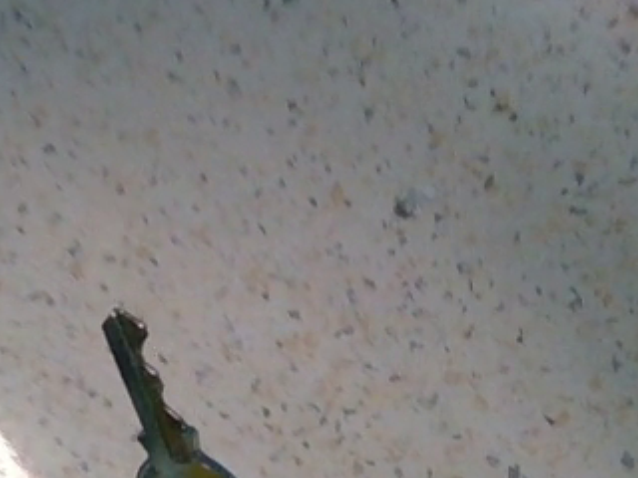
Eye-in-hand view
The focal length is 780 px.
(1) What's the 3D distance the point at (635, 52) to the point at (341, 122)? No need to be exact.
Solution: 3 inches
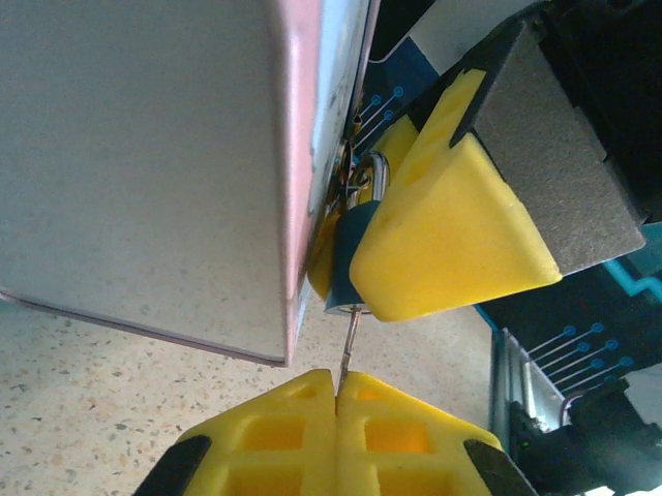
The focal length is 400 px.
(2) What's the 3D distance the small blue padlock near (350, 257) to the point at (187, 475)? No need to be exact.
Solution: 2 inches
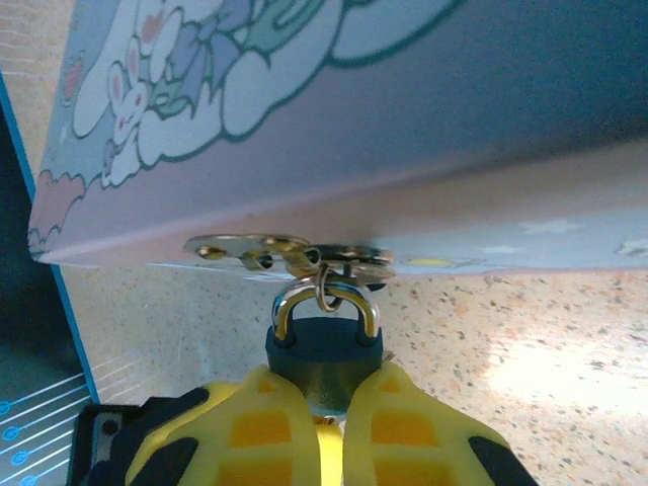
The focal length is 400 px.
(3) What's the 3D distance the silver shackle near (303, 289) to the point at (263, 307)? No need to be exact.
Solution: 6 inches
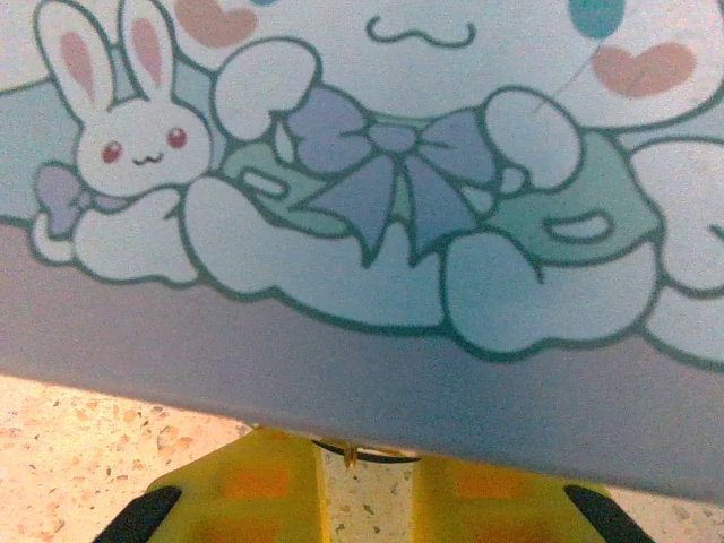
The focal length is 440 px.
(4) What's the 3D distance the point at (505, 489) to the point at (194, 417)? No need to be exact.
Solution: 3 inches
